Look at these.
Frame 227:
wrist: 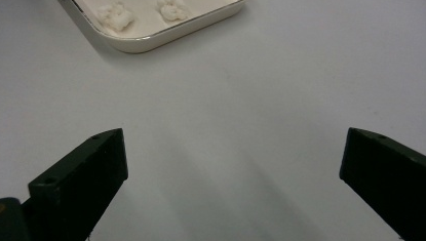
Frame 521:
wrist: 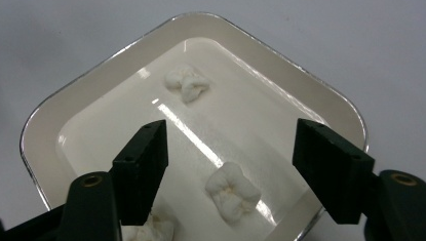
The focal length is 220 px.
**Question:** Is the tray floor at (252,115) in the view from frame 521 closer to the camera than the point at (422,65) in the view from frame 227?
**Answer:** yes

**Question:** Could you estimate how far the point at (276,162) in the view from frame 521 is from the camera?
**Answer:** approximately 124 millimetres

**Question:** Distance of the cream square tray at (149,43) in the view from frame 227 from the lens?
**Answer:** approximately 164 millimetres

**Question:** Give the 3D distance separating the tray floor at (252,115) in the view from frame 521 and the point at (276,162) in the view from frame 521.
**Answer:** approximately 33 millimetres

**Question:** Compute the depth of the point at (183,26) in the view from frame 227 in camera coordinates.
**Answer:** approximately 170 millimetres

